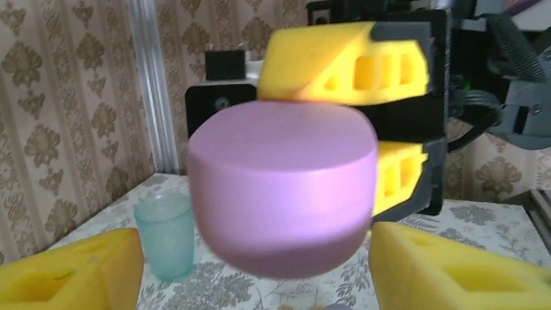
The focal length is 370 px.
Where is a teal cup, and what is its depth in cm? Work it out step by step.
Location: (165, 233)
Edges: (158, 194), (180, 277)
Span in pixels = √((180 - 158)² + (277 - 194)²) = 86 px
Real span ≈ 11.5 cm
Distance = focal length × real span / span in pixels = 370 × 11.5 / 86 = 49.5 cm
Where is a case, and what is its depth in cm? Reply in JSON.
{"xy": [281, 185], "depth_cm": 6.1}
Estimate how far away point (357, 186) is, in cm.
6.7
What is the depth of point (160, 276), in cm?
49.5
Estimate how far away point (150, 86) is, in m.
0.842
